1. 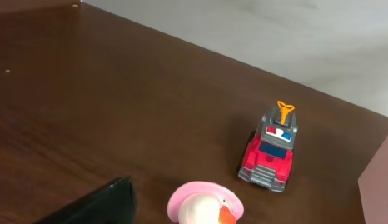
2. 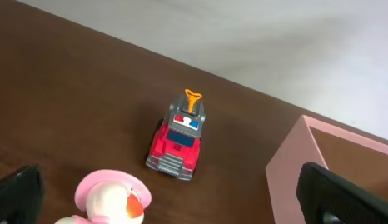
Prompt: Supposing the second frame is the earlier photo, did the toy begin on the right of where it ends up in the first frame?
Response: no

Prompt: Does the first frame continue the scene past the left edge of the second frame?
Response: yes

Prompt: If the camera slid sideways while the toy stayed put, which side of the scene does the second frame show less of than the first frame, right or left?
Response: left

